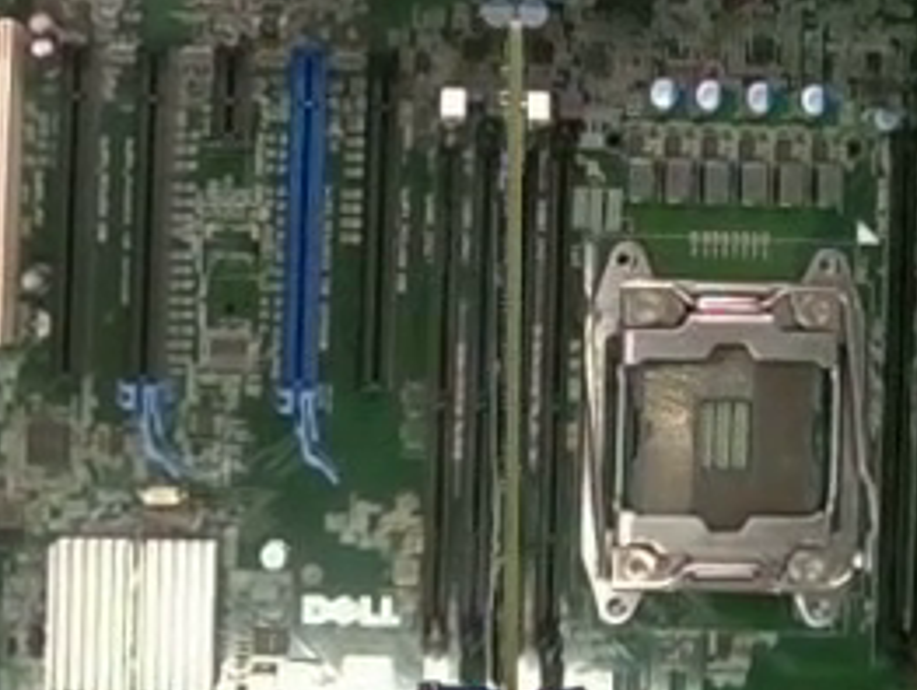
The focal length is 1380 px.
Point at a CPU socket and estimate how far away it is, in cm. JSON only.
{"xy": [729, 481], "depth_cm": 37.3}
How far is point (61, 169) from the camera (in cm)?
36.4
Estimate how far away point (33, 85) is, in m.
0.370
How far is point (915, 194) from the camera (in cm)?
37.6
